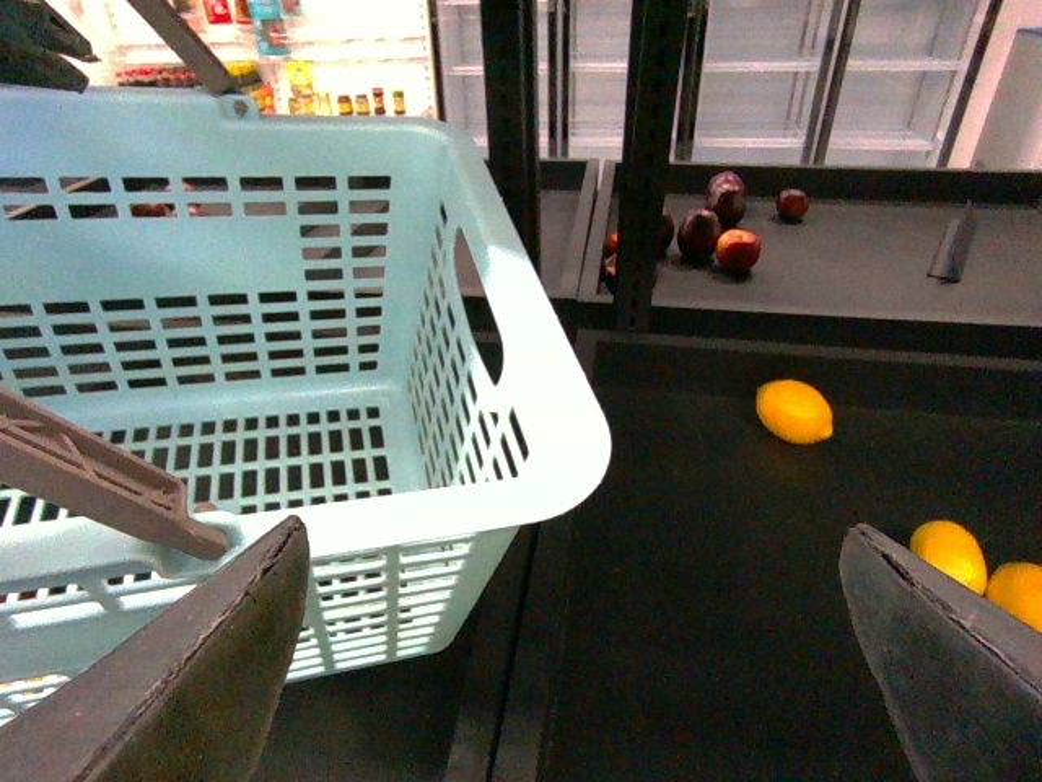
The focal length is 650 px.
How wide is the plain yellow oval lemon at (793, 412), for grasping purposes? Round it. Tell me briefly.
Width-wise, the plain yellow oval lemon at (793, 412) comes in at 8 cm.
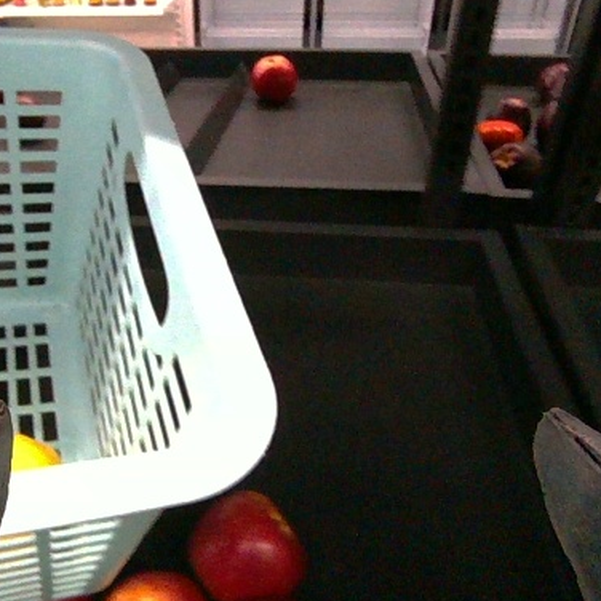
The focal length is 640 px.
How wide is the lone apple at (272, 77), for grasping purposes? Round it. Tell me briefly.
Width-wise, the lone apple at (272, 77) comes in at 10 cm.
